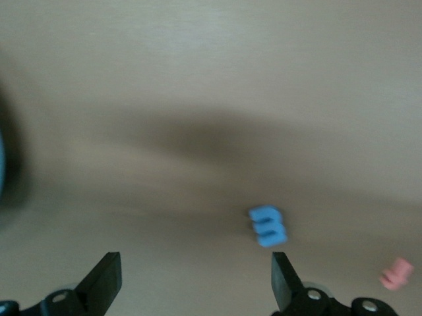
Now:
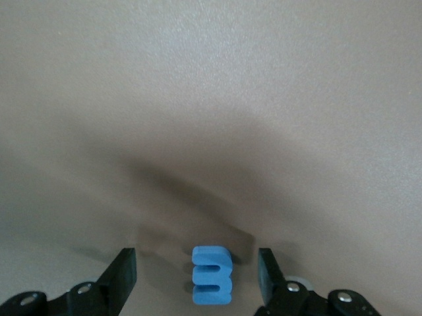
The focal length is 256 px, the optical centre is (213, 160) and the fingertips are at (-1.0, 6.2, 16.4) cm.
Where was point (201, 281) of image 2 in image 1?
[262, 231]
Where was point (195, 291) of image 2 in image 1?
[259, 238]
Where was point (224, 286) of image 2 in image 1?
[279, 231]
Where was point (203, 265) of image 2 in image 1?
[260, 220]
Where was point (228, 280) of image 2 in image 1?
[281, 226]
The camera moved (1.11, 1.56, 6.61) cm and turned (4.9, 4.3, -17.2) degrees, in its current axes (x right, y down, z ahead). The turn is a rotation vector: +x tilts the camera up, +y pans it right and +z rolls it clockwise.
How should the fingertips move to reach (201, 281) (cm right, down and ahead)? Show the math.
In image 1: (262, 231)
Lens distortion: small
Without the rotation = (262, 231) rotated by (-4.9, -4.3, 17.2) degrees = (217, 263)
Parallax in y = 263 - 281 = -18 px
Pixels from centre = 263 - 160 = 103 px
Depth = (focal length * move down - pixels from centre * move ahead) / parallax = (256 * 1.56 - 103 * 6.61) / (-18) = (399.36 - 680.83) / (-18) = -281.47 / (-18) = 15.6 cm
Right of the camera = (x - centre x) * depth / focal length = (201 - 213) * 15.6 / 256 = -0.7 cm
Down from the camera = (y - centre y) * depth / focal length = (281 - 160) * 15.6 / 256 = 7.4 cm
From the fingertips = (right, down, depth) - fingertips = (-0.7, 7.4, 15.6) - (-1.0, 6.2, 16.4) = (0.3, 1.2, -0.8) cm
Between the fingers? maybe
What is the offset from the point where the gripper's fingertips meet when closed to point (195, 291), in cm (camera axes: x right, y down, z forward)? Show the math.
In image 1: (259, 238)
Lens distortion: small, but there's too little parallax to triangulate reliably
Estimated depth: about 15.4 cm
Right of the camera = (x - centre x) * depth / focal length = (195 - 213) * 15.4 / 256 = -1.1 cm
Down from the camera = (y - centre y) * depth / focal length = (291 - 160) * 15.4 / 256 = 7.9 cm
From the fingertips = (right, down, depth) - fingertips = (-1.1, 7.9, 15.4) - (-1.0, 6.2, 16.4) = (-0.1, 1.7, -1.0) cm
Between the fingers? maybe
